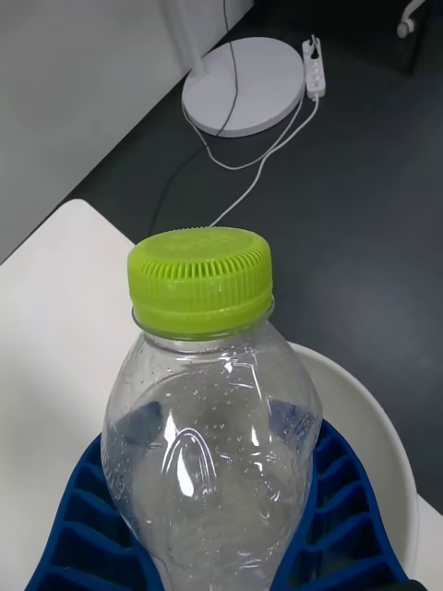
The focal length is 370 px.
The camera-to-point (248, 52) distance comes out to 1.7 meters.
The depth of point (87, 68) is 1.4 meters.
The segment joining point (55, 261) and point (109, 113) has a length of 1.2 meters.
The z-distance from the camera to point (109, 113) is 1.6 meters.
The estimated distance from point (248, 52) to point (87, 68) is 0.8 meters.
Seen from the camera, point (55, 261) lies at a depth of 0.6 meters.
